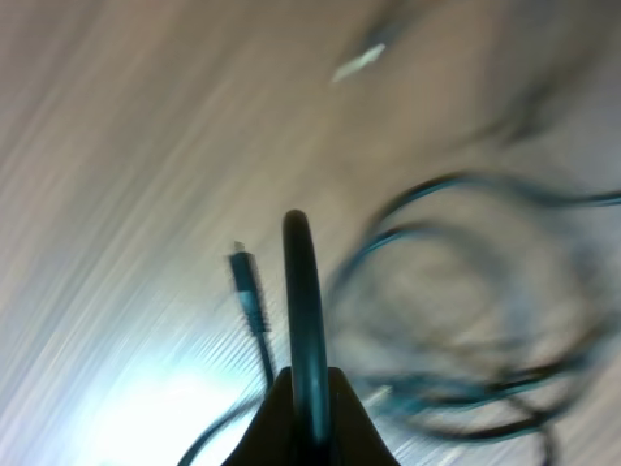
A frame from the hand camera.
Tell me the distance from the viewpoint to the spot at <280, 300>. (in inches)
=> approx. 11.1in
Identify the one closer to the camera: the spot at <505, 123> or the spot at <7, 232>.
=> the spot at <505, 123>
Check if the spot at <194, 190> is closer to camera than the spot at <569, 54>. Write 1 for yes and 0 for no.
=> 0
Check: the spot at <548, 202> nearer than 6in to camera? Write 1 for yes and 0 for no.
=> 0
